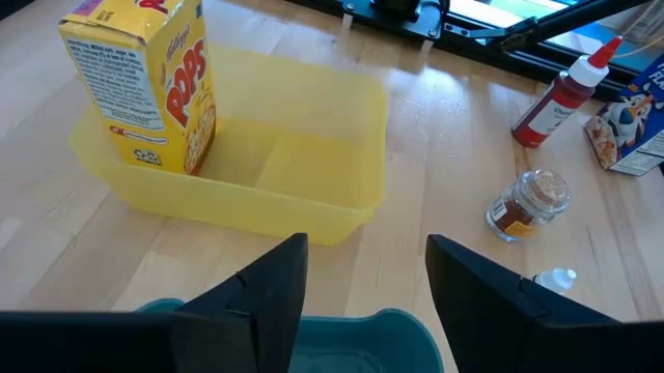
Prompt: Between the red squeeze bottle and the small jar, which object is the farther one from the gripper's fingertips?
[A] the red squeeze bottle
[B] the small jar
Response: A

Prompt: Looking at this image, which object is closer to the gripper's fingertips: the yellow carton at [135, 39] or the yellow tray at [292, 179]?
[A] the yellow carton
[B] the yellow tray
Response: A

